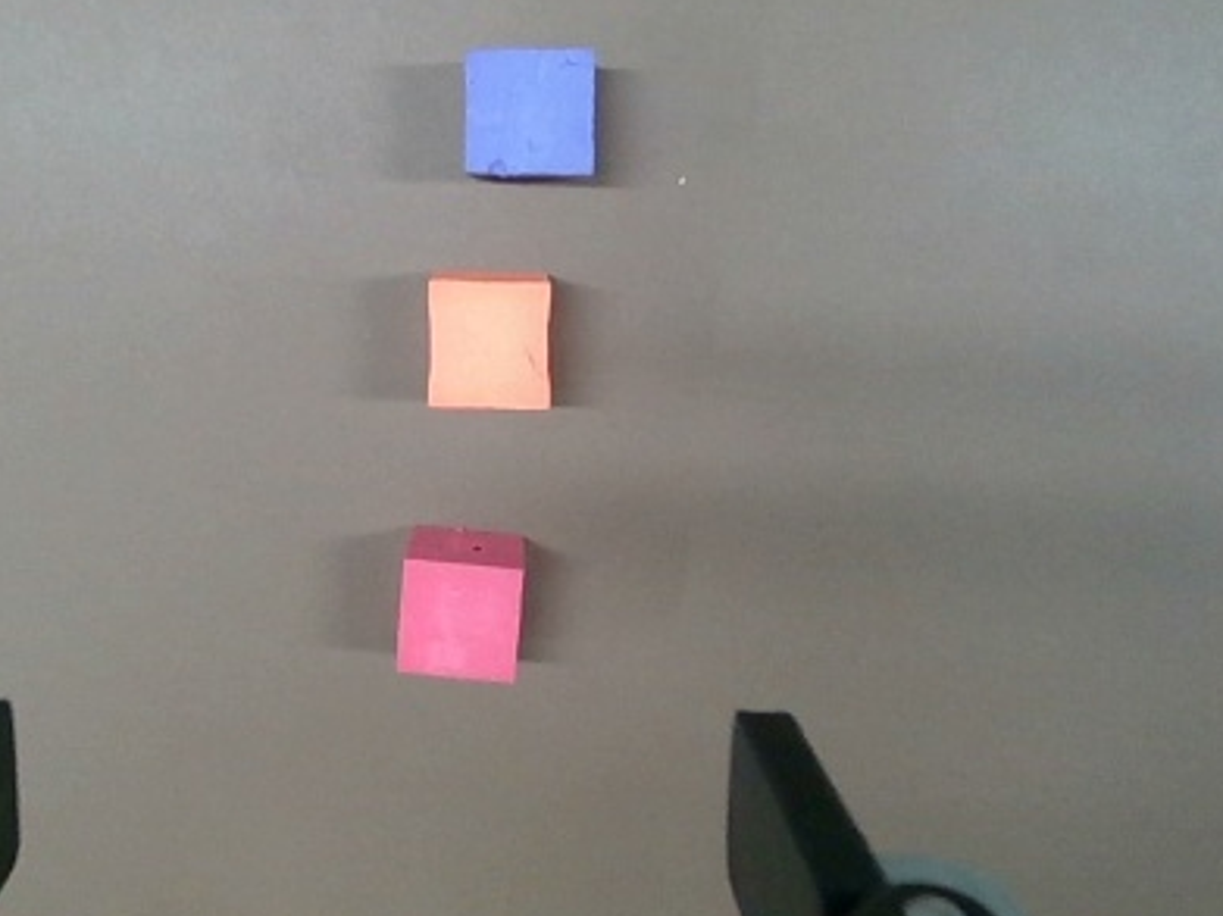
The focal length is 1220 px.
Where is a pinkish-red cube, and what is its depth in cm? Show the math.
Position in the image: (464, 573)
Endpoints: (455, 678), (467, 528)
Span in the image = sqrt((467 - 455)**2 + (678 - 528)**2) = 150 px
Real span ~ 7.8 cm
Distance = focal length * real span / span in the image = 1220 * 7.8 / 150 = 63.4 cm
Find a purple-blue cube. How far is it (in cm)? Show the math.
Position in the image: (527, 129)
Endpoints: (467, 114), (592, 114)
Span in the image = 592 - 467 = 125 px
Real span ~ 5.9 cm
Distance = focal length * real span / span in the image = 1220 * 5.9 / 125 = 57.6 cm
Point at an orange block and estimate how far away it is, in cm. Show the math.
Position in the image: (486, 317)
Endpoints: (491, 273), (491, 407)
Span in the image = 407 - 273 = 134 px
Real span ~ 6.5 cm
Distance = focal length * real span / span in the image = 1220 * 6.5 / 134 = 59.2 cm
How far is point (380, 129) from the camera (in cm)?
63.7
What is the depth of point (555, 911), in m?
0.679
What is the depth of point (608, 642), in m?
0.661
